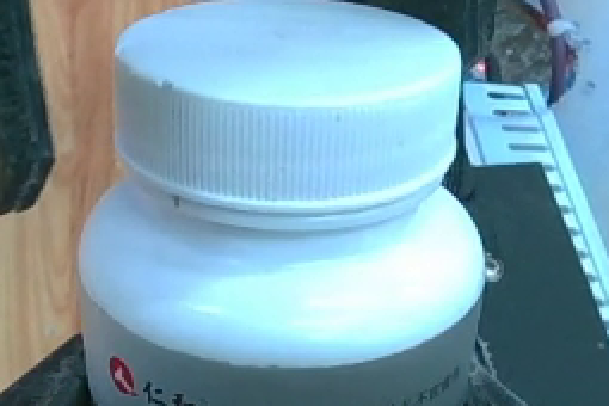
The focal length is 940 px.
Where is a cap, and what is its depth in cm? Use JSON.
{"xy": [302, 106], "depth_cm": 8.9}
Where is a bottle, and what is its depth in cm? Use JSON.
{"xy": [285, 261], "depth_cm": 9.5}
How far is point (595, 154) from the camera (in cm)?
39.1
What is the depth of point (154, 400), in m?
0.102
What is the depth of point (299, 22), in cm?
10.8
